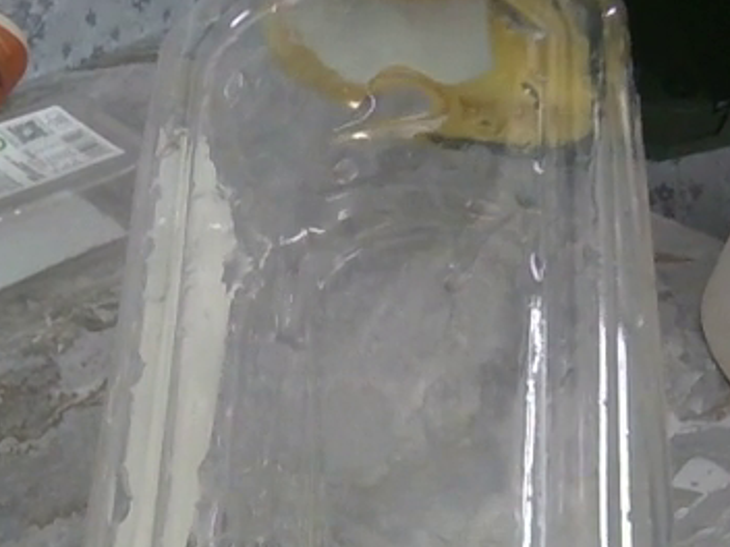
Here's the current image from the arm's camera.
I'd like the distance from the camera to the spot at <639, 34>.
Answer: 14.7 cm
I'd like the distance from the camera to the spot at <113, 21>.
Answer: 67.5 cm
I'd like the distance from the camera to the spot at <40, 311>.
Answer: 40.0 cm
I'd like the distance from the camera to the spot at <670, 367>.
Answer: 44.3 cm
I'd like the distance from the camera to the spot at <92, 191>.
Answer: 42.0 cm
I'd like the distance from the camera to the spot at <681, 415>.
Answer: 41.4 cm
